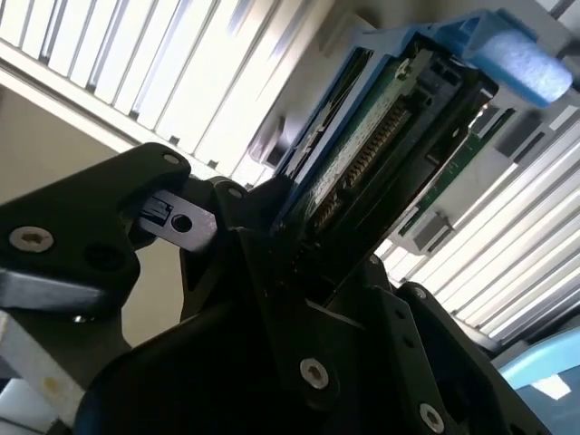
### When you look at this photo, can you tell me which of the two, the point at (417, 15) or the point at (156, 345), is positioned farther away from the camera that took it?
the point at (417, 15)

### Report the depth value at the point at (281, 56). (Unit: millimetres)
about 291 millimetres

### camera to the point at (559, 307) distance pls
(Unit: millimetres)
about 407 millimetres

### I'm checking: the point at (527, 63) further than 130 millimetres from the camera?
no

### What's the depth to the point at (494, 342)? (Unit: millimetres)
about 437 millimetres

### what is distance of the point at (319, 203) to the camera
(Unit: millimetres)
about 107 millimetres

